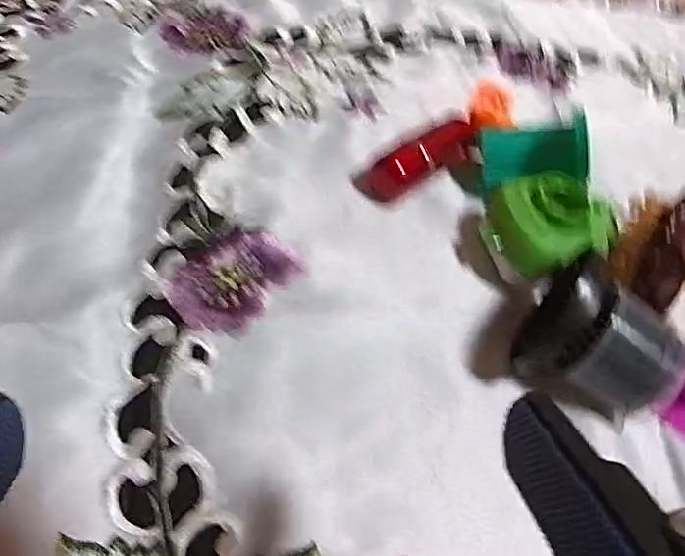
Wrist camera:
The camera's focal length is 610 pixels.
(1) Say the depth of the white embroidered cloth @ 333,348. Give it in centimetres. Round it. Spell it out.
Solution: Twenty-five centimetres
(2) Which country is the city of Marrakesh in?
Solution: Marrakesh is in Morocco.
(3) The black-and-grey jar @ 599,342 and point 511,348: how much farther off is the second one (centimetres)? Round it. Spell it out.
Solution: Four centimetres
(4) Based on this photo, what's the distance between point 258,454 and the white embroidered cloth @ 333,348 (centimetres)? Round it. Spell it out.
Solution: Six centimetres
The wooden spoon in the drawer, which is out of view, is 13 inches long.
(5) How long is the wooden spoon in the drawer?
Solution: 13 inches
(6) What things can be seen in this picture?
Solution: A flowered white cloth, a black-and-grey container, red, green and orange objects, a brown object, and dark gripper fingers
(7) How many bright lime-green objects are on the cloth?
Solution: There is one bright lime-green object.
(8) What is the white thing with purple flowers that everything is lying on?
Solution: An embroidered cloth
